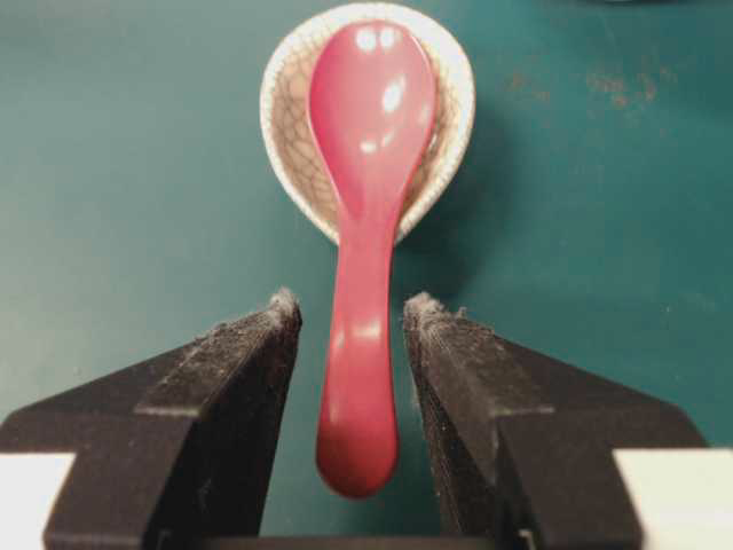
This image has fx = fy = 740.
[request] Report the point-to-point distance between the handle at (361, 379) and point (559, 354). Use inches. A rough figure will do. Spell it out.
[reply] three inches
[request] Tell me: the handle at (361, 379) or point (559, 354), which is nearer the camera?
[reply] the handle at (361, 379)
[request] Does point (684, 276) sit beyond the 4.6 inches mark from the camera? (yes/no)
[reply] yes
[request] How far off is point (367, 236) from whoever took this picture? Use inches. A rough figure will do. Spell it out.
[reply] seven inches
